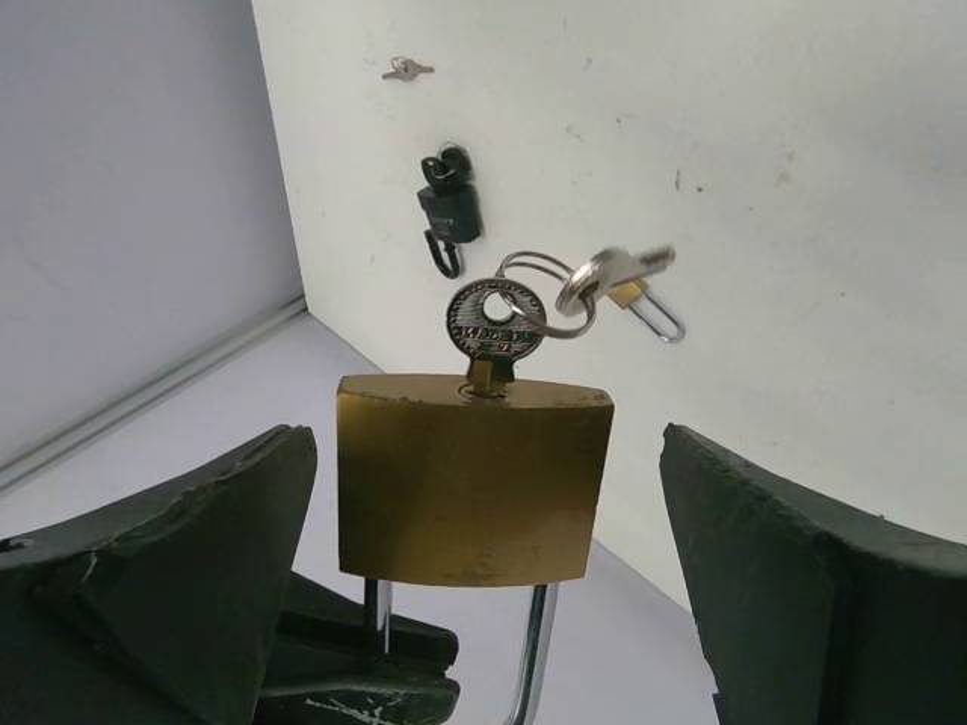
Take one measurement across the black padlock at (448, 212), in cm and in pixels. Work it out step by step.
Actual size ≈ 5.0 cm
Opposite edges: (427, 217), (478, 207)
Size in the image = √((478 − 427)² + (217 − 207)²) = 52 px
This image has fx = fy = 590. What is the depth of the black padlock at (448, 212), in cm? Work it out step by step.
Depth = focal length × actual size / size in the image = 590 × 5.0 / 52 = 56.7 cm
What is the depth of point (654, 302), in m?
0.47
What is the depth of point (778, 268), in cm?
38.4
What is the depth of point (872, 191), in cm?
32.4
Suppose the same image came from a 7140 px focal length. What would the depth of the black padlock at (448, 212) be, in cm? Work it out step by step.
Depth = focal length × actual size / size in the image = 7140 × 5.0 / 52 = 686.5 cm
